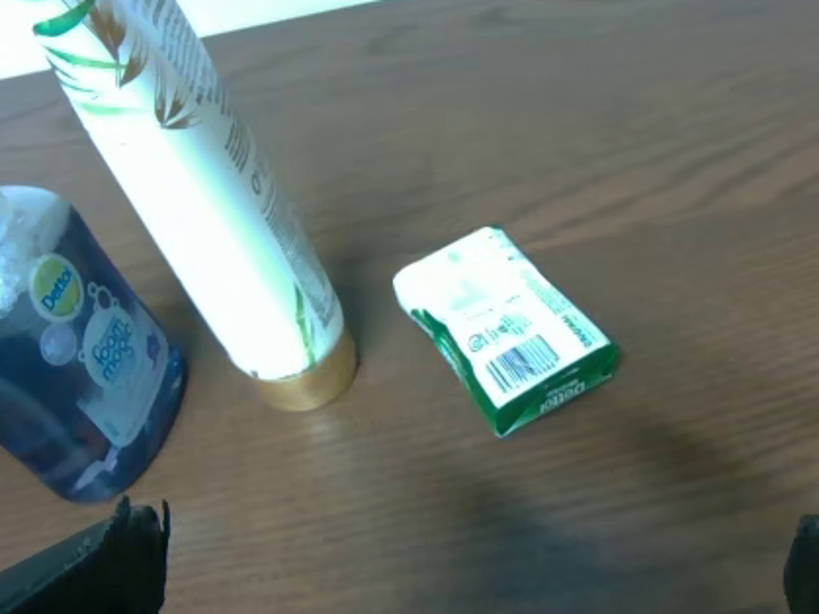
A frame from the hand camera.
To swap the gold cap at (303,392) and the bottle at (6,323), which way should someone at the camera slide the bottle at (6,323), left or right?
[1] right
[2] left
-> 1
To pass between the bottle at (6,323) and the gold cap at (303,392) without going around either, which side of the gold cap at (303,392) should the fingers skim past, right or left?
[1] right
[2] left
-> 2
